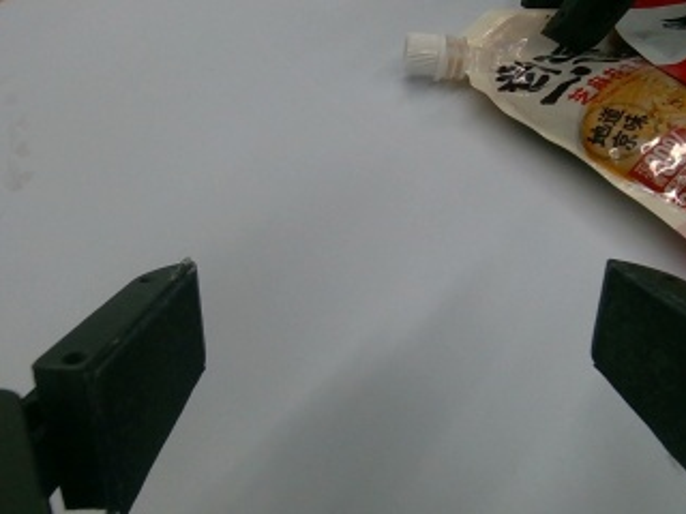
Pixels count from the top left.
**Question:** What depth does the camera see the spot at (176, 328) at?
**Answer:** It's 84 mm away.

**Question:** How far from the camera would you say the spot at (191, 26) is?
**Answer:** About 271 mm.

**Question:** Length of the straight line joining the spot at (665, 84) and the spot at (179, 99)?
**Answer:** Somewhere around 213 mm.

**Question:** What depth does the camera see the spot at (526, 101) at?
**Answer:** Approximately 187 mm.

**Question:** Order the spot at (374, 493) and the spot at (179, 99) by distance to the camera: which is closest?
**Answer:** The spot at (374, 493) is nearer.

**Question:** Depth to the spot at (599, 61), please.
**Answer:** I'd say 192 mm.

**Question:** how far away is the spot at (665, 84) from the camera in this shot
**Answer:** Close to 170 mm.

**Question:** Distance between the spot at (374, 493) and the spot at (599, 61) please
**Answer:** roughly 189 mm

